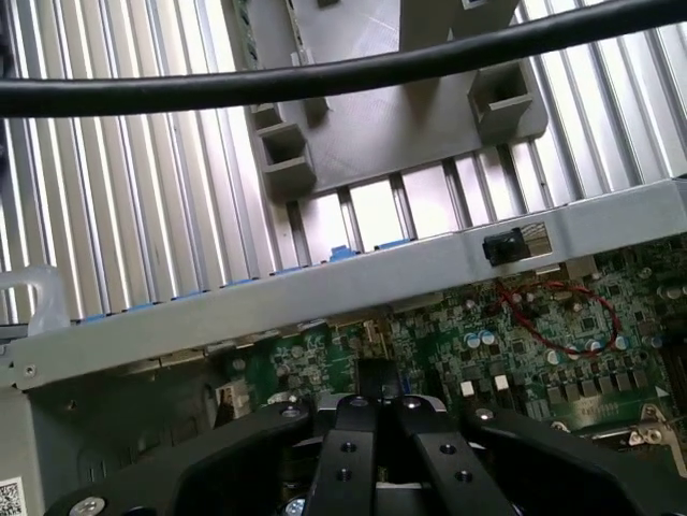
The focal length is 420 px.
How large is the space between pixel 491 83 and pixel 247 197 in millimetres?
189

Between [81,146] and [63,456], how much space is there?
27.0 centimetres

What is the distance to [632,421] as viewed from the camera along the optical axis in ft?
0.841

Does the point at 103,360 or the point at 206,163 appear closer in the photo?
the point at 103,360

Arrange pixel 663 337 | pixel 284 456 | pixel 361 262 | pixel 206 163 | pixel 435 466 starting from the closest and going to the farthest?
pixel 435 466 < pixel 284 456 < pixel 361 262 < pixel 663 337 < pixel 206 163

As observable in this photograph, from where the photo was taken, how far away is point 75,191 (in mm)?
334

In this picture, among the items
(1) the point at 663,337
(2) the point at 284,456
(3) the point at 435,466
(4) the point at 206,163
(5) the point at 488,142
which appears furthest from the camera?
(4) the point at 206,163

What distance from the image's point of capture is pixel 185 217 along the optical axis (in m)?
0.323

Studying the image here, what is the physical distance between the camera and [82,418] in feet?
0.545

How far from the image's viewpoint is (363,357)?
28.2 centimetres

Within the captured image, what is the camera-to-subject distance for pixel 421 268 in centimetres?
13.1

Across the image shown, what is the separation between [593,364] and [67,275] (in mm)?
380

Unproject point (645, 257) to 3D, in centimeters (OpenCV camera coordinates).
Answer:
(19.2, -0.3, 26.5)

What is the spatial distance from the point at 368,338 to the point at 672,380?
18.8cm

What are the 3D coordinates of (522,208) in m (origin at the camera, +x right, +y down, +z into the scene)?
(0.127, -0.039, 0.298)

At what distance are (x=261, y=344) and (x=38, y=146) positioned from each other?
0.251m

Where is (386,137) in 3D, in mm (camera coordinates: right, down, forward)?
(32, -91, 307)

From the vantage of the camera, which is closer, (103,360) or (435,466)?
(435,466)

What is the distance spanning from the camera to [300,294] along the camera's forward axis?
0.440 feet

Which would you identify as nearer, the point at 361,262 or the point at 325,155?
the point at 361,262

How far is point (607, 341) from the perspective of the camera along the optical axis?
263mm

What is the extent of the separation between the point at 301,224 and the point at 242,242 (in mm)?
46

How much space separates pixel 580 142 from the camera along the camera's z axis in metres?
0.298
